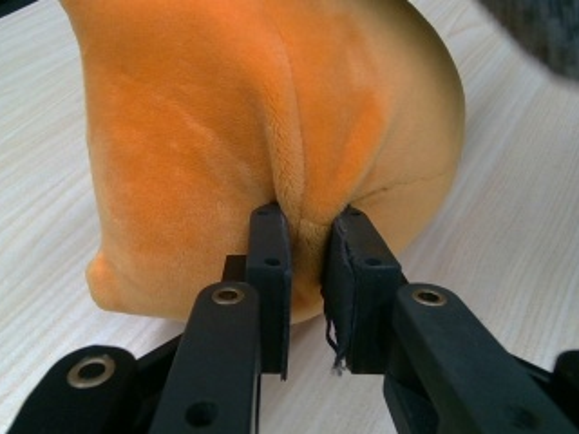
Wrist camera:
(1) What's the depth of pixel x=160, y=138 in this frame, in m?
Solution: ~0.096 meters
(2) What's the depth of the orange cloth seen at x=268, y=116 in this frame, in m?
Solution: ~0.092 meters
(3) What's the depth of pixel x=261, y=245 in this frame, in m?
Solution: ~0.082 meters
